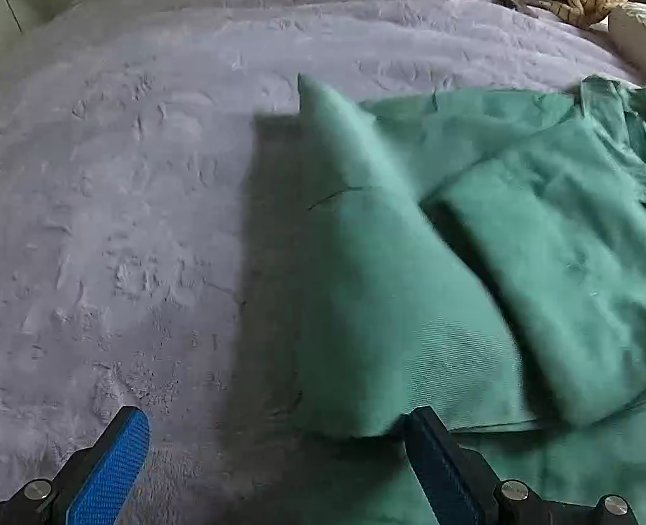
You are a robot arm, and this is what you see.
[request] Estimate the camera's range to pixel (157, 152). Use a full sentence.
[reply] The camera sees pixel (157, 152) at a depth of 242 millimetres.
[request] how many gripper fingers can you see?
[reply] two
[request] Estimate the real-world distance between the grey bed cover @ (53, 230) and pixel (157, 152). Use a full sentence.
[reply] distance from the grey bed cover @ (53, 230) to pixel (157, 152) is roughly 88 millimetres
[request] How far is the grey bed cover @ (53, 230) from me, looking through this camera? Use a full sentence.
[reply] Seen from the camera, the grey bed cover @ (53, 230) lies at a depth of 206 millimetres.
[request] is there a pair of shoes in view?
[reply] no, there isn't
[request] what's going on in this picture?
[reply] a gripper with two fingers is positioned over a rumpled green piece of fabric lying on a soft greyish surface.
